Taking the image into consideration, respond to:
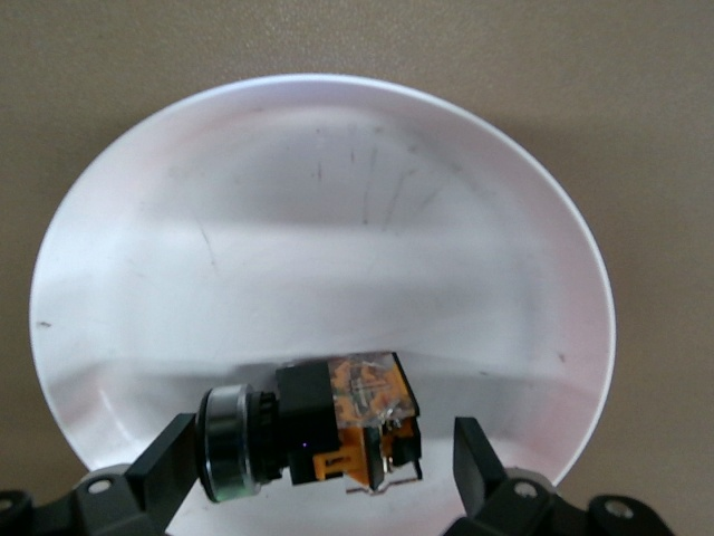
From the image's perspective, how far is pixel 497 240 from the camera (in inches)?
5.41

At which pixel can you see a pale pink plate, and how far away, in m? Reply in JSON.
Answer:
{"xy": [325, 223], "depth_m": 0.138}

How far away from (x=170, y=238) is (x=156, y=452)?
0.212 ft

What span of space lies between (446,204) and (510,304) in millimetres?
42

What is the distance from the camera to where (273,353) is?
0.15 metres

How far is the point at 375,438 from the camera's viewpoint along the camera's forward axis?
128 mm

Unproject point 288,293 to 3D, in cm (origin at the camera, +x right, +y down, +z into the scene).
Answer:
(-2.4, 0.8, 14.7)

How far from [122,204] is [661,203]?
16.8 cm

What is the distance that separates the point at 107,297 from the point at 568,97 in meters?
0.16

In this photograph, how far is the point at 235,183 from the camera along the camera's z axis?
0.13 m

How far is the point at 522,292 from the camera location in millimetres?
143

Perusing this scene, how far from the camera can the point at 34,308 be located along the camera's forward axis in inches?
5.12

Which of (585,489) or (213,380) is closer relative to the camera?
(213,380)

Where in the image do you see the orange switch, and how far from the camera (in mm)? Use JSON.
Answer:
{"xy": [314, 429], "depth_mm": 129}

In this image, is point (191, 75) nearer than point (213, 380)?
Yes

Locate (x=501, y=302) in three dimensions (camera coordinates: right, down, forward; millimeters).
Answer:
(48, 11, 146)

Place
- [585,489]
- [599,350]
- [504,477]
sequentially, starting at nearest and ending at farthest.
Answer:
[504,477] → [599,350] → [585,489]

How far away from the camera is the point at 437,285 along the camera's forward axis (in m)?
0.14

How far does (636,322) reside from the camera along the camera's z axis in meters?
0.15
